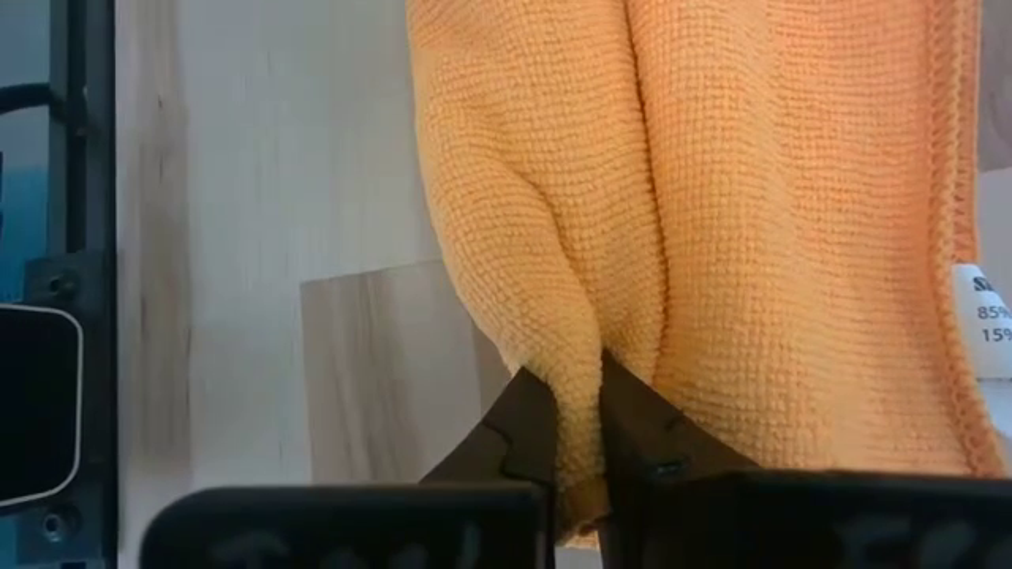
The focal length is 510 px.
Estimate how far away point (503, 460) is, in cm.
6.3
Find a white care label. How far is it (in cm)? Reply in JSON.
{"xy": [978, 332], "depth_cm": 9.3}
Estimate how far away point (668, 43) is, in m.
0.096
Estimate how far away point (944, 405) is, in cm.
9.4
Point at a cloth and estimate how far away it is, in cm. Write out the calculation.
Location: (698, 155)
Endpoints: (448, 267), (974, 238)
Size in the image = sqrt((974 - 448)**2 + (267 - 238)**2) = 527 px
Physical size ~ 9.7 cm
Distance from the camera = focal length * physical size / size in the image = 510 * 9.7 / 527 = 9.4 cm
